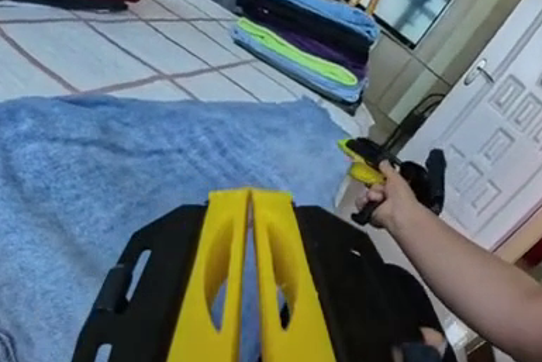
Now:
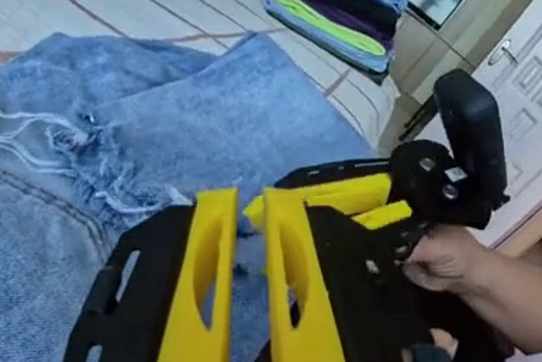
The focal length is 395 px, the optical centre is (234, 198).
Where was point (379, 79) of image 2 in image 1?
[351, 109]
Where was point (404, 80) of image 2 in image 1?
[379, 102]
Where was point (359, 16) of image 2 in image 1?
[330, 44]
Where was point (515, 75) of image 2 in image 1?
[492, 94]
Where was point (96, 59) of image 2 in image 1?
[18, 127]
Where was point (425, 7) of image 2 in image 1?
[400, 26]
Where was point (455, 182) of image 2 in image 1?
moved
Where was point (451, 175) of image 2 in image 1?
moved
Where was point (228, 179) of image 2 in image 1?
hidden
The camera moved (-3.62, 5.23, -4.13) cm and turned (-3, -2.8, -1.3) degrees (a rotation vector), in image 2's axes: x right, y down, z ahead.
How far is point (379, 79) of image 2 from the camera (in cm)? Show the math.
In image 1: (351, 109)
Lens distortion: too large to triangulate
Depth by eye ≈ 114.9 cm
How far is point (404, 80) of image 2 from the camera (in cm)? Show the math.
In image 1: (379, 102)
Lens distortion: too large to triangulate
Depth by eye ≈ 420.5 cm
